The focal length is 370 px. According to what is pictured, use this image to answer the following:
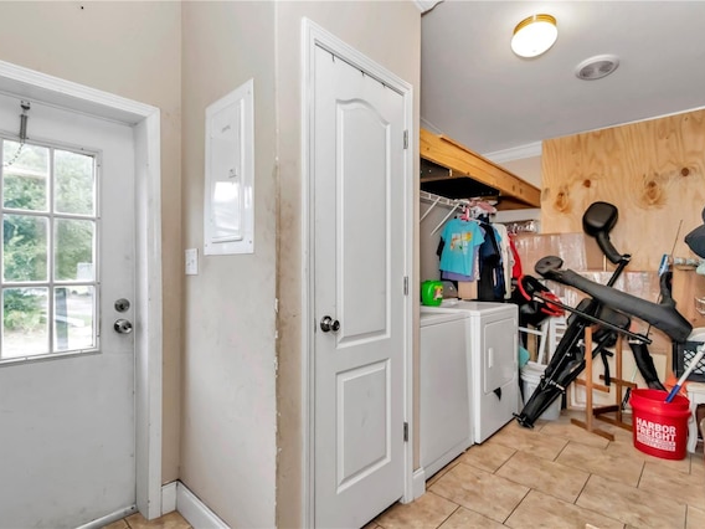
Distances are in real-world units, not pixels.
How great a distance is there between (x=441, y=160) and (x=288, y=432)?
1840 mm

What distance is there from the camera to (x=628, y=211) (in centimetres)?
330

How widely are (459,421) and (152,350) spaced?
71.4 inches

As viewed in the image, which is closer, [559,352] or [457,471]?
[457,471]

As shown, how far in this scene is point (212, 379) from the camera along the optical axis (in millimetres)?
1606

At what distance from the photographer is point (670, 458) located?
2.35 metres

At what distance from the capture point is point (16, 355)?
1456mm

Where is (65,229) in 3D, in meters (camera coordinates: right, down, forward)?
(-1.26, -0.15, 1.58)

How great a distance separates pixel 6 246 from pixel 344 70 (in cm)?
153

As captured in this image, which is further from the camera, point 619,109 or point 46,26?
point 619,109

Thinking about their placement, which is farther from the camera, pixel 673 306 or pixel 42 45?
pixel 673 306

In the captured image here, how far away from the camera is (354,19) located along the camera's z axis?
1578 millimetres

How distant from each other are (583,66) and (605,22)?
41cm

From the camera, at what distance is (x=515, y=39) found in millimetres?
2040

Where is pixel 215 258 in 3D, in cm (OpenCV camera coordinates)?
(-60, -2, 160)

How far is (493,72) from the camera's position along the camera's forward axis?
254 cm

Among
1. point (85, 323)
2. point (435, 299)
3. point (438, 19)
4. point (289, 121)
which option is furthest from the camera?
point (435, 299)

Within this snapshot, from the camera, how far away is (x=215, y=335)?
5.25 feet

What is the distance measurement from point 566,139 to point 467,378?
2603 millimetres

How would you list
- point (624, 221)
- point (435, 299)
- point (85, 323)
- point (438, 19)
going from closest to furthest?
point (85, 323), point (438, 19), point (435, 299), point (624, 221)

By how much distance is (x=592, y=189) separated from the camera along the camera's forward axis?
11.3ft

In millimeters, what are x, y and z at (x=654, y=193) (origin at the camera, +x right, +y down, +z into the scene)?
(2526, -597, 3190)

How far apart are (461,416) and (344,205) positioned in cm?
161
